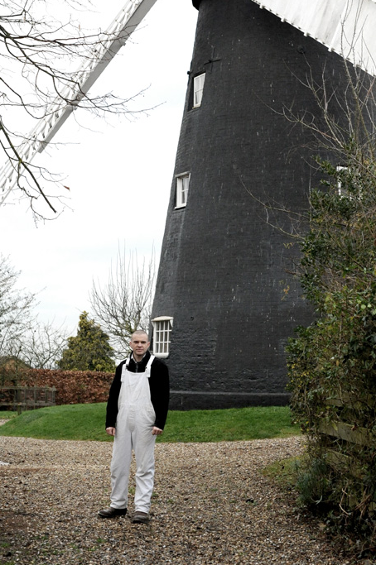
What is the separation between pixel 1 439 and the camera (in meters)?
18.0

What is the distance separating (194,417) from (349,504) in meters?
9.91

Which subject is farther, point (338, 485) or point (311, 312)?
point (311, 312)

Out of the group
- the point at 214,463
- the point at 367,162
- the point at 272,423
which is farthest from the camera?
the point at 272,423

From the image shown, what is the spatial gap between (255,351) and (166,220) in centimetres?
452

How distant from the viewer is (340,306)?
24.0 feet

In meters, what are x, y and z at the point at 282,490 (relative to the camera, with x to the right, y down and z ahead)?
(1.07, 2.35, 9.33)

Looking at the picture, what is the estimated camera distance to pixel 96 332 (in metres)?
37.4

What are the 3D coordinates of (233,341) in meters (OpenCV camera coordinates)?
(0.97, 1.25, 17.47)

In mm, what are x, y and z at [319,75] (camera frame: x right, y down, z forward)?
(2913, -4590, 17674)

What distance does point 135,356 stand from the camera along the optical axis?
26.6 feet

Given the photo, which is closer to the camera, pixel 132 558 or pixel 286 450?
pixel 132 558

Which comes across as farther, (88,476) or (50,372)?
(50,372)

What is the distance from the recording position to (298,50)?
57.9ft

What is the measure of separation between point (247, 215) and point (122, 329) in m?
16.0

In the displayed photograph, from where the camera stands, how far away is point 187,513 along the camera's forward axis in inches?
335

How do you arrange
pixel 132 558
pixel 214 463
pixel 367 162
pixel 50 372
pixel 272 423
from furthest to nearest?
1. pixel 50 372
2. pixel 272 423
3. pixel 214 463
4. pixel 367 162
5. pixel 132 558

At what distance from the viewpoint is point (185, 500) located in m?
9.17

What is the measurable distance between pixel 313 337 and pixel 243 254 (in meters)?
9.28

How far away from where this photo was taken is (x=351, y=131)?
33.6 feet

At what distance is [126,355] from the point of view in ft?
112

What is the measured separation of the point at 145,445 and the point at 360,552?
225 cm

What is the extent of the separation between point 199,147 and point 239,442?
23.2 feet
